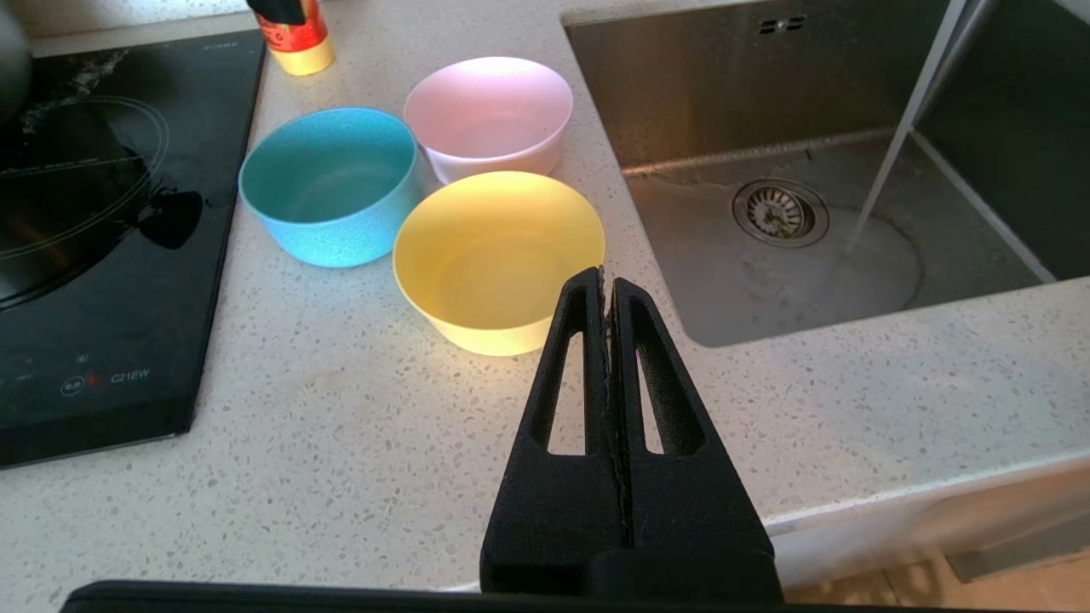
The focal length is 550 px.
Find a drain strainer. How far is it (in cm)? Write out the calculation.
Position in the image: (781, 215)
Endpoints: (732, 207), (828, 219)
Apparent size = sqrt((828 - 732)**2 + (219 - 207)**2) = 97 px
Physical size ~ 11.2 cm
Distance from the camera = focal length * physical size / apparent size = 550 * 11.2 / 97 = 63.5 cm
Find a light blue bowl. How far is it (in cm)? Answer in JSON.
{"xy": [330, 181], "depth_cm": 40.8}
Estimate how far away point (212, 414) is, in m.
0.313
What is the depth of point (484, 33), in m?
0.510
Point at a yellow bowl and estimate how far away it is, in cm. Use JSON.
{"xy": [501, 235], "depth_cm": 36.4}
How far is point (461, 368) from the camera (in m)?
0.324
